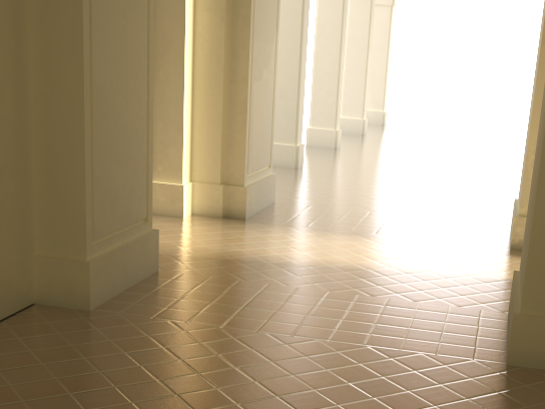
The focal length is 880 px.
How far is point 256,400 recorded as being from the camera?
228 inches

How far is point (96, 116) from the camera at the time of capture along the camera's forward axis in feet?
24.8

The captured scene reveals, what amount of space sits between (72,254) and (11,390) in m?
1.94

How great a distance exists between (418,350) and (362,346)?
456mm

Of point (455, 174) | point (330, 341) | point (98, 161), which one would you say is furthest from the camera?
point (455, 174)

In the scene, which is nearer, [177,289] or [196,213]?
[177,289]

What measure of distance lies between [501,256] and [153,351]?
17.6 feet

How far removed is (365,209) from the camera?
518 inches

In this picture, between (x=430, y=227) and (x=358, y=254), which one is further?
(x=430, y=227)

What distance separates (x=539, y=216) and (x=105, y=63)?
3.76 meters

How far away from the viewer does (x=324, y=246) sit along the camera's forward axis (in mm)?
10517

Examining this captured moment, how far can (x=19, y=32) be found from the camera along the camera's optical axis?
284 inches

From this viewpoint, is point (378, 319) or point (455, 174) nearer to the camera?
point (378, 319)

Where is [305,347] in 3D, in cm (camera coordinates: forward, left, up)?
(689, -25, -113)

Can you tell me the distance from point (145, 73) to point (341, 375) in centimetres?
362

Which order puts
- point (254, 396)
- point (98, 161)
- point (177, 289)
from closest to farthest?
1. point (254, 396)
2. point (98, 161)
3. point (177, 289)

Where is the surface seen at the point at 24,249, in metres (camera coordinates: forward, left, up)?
(7.47, 2.02, -0.38)

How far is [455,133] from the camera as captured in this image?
1059 inches

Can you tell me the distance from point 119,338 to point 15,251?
46.2 inches

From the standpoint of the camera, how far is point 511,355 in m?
6.66

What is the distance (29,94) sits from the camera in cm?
740

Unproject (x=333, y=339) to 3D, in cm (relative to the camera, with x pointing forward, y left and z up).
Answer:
(711, -49, -110)

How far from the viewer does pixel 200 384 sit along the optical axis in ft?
19.8
